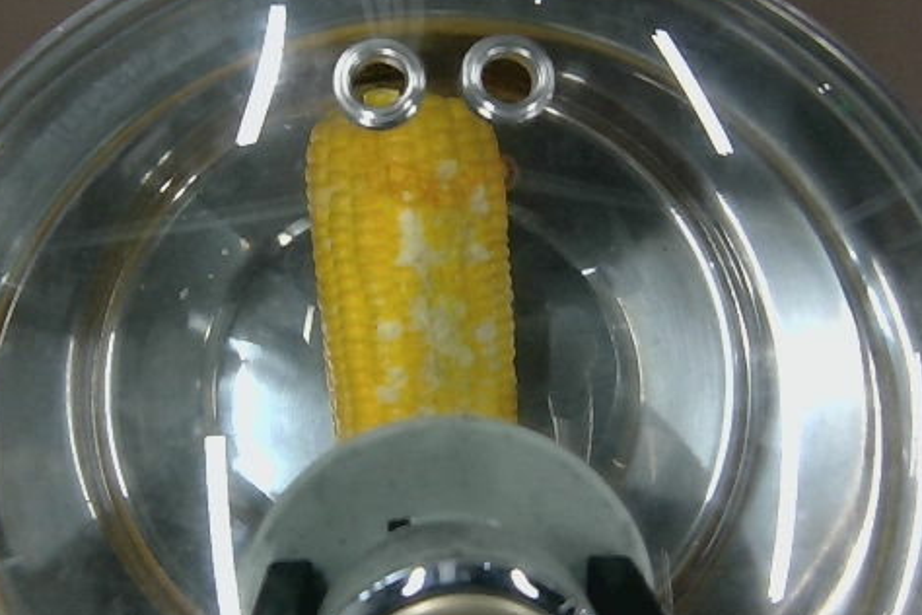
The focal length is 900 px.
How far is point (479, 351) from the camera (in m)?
0.226
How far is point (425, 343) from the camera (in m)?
0.222
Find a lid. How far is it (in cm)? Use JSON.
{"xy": [755, 281], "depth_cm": 24.3}
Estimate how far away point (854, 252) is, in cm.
19.9
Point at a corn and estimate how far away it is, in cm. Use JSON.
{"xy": [405, 199], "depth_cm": 21.8}
